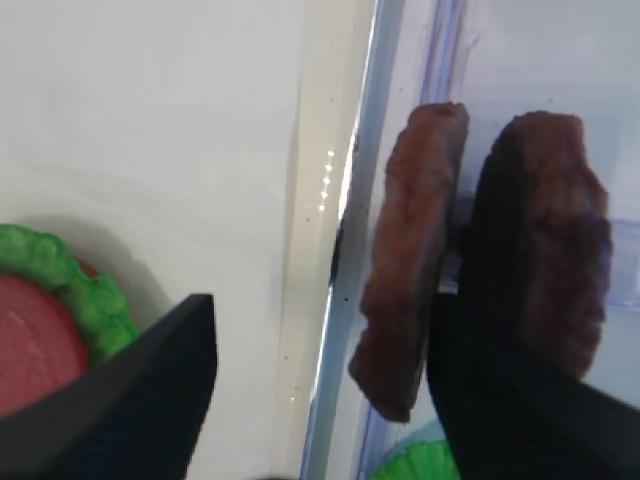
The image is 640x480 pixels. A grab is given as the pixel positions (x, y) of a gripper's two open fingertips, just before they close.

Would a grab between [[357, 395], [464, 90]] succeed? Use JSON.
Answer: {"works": true}

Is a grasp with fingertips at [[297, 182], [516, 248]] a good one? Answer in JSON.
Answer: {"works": false, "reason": "blocked"}

